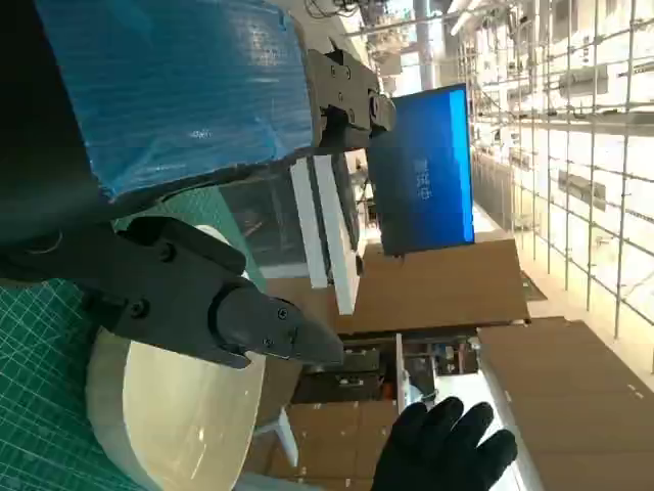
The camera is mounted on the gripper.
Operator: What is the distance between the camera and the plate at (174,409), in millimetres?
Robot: Approximately 387 millimetres
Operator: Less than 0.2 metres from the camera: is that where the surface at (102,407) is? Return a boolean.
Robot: False
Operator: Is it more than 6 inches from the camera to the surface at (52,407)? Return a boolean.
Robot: True
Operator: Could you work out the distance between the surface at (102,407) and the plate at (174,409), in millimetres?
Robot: Approximately 129 millimetres
